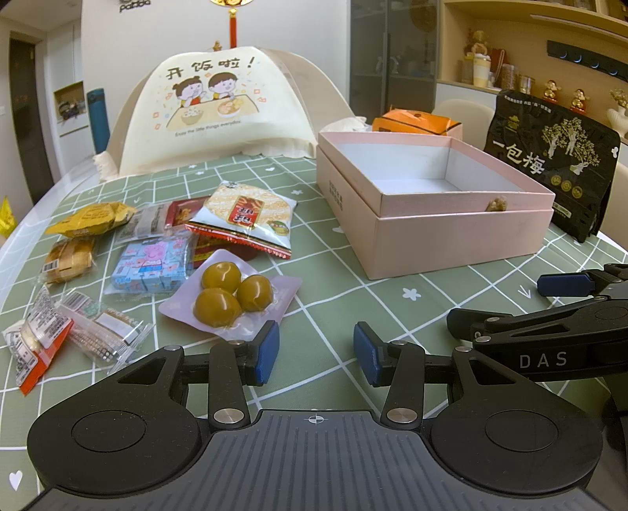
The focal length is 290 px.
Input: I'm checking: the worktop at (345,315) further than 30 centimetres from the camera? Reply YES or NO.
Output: NO
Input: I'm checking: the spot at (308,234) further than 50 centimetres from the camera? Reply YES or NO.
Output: NO
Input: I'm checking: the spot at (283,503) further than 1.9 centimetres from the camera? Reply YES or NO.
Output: YES
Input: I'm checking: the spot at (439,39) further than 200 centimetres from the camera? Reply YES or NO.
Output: NO
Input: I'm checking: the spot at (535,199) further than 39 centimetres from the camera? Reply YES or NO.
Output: NO
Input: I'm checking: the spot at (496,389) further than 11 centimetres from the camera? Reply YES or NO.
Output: NO
